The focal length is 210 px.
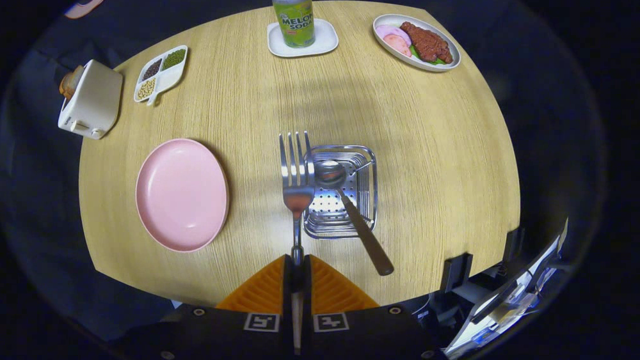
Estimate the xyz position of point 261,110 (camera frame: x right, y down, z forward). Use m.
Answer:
(-0.095, -0.131, 0.319)

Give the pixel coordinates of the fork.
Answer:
[297, 178]

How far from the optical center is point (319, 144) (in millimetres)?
315

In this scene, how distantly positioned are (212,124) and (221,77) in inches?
4.61

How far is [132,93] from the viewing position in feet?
1.070

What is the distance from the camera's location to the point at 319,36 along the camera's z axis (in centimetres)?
32.6

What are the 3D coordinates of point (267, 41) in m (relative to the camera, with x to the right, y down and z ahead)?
(-0.094, -0.314, 0.317)

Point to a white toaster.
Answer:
(91,100)

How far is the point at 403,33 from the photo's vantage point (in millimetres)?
314

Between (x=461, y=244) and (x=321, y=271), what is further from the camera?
(x=461, y=244)

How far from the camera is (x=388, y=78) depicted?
0.321 meters

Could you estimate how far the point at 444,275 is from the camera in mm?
291

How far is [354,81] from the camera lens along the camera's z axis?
1.055ft

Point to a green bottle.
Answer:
(293, 12)

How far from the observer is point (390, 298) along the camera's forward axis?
0.295m

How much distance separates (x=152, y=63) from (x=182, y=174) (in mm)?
388

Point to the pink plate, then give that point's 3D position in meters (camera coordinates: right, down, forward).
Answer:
(182, 195), at (-0.236, 0.033, 0.305)

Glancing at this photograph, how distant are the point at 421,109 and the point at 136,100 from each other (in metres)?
0.598

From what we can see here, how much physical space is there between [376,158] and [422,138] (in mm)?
95

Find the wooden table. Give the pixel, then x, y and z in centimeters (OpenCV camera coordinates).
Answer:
(427,126), at (18.7, -10.2, 31.8)

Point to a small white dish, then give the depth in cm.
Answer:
(325, 41), 32.4 cm
